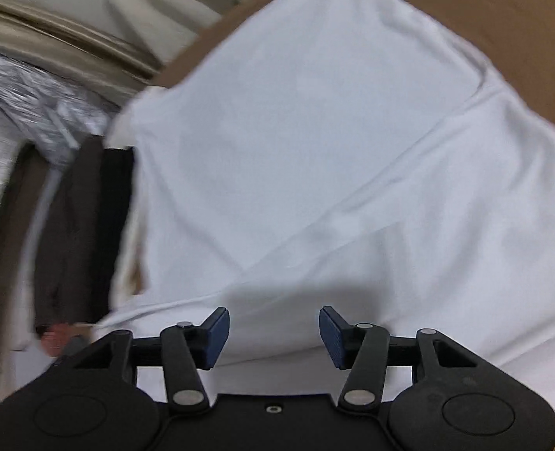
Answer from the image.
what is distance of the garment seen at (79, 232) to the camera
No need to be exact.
38 centimetres

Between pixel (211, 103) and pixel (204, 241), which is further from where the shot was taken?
Pixel (211, 103)

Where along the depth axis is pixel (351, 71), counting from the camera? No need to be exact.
23 centimetres

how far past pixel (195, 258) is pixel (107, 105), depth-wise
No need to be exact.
78 centimetres

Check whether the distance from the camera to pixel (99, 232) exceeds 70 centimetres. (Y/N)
N

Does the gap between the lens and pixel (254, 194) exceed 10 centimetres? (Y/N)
Y

